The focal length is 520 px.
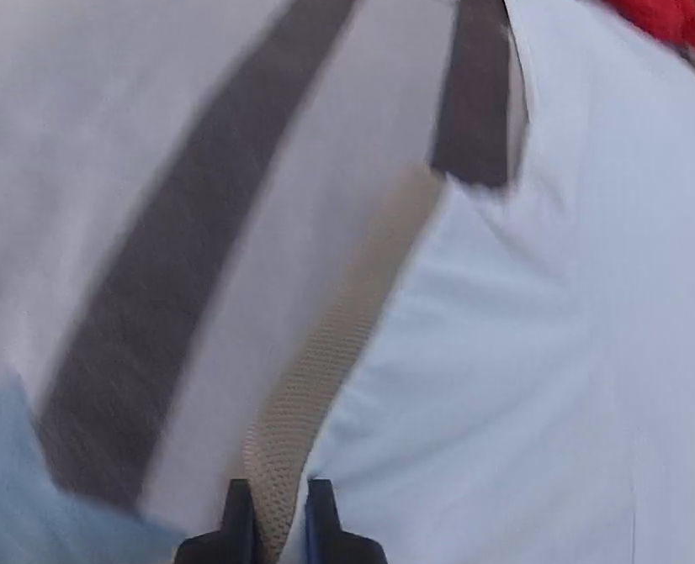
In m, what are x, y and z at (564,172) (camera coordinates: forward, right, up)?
(0.257, 0.116, 0.061)

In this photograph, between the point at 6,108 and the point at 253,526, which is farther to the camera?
the point at 6,108

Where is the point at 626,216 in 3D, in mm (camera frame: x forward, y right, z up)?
(252, 152, 40)

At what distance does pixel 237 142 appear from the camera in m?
0.205

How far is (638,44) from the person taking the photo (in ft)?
1.396

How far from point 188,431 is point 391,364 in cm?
6.4

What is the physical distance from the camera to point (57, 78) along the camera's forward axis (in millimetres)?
204

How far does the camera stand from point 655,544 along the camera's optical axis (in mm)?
159

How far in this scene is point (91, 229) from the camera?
167 millimetres

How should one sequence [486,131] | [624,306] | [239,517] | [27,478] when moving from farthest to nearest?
[486,131], [624,306], [27,478], [239,517]

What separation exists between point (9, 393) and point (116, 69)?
0.527 feet

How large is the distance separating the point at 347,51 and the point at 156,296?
177 mm

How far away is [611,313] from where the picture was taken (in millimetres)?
210

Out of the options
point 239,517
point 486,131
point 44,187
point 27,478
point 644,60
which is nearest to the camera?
point 239,517

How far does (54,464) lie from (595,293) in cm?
21.9

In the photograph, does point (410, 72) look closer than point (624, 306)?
No

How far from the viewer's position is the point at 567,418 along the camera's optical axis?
0.172 meters

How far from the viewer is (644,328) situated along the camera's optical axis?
211mm

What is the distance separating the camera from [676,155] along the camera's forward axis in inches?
12.36

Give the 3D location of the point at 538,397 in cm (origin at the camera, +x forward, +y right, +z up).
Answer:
(17.1, 6.8, -3.8)

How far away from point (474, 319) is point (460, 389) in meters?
0.026

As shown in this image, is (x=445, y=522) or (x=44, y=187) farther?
(x=44, y=187)

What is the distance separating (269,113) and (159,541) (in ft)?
0.578
